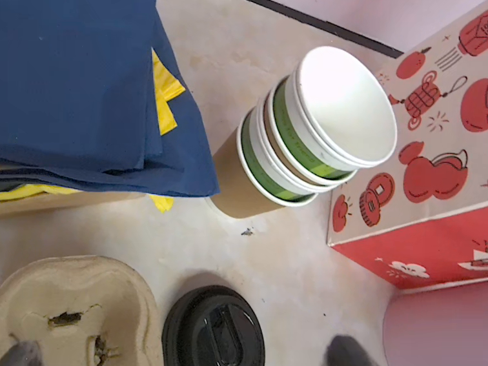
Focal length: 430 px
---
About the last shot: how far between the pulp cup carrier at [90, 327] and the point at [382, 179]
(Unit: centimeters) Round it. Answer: 30 cm
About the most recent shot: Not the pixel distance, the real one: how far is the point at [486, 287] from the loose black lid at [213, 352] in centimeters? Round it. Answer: 25 cm
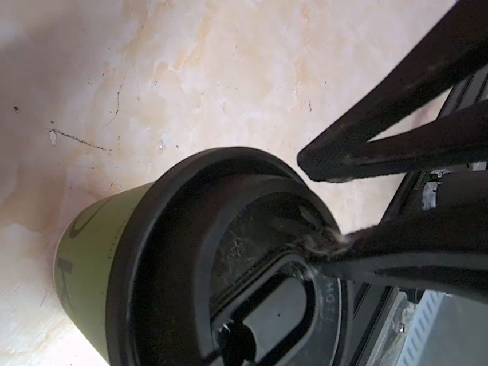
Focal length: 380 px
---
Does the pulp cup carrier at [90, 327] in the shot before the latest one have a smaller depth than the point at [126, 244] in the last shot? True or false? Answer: False
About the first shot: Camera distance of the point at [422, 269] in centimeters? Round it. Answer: 46 cm
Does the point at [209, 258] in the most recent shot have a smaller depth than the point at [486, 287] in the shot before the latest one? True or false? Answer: True
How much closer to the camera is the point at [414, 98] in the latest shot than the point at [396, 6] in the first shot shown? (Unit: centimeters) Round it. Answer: 56 cm
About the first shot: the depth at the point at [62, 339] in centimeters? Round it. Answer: 29 cm
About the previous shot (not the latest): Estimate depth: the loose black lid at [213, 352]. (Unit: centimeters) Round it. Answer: 36 cm
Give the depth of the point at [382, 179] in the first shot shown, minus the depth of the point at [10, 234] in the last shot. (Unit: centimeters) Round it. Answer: 29 cm
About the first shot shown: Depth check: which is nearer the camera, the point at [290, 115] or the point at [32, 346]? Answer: The point at [32, 346]
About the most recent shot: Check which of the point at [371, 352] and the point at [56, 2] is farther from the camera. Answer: The point at [371, 352]
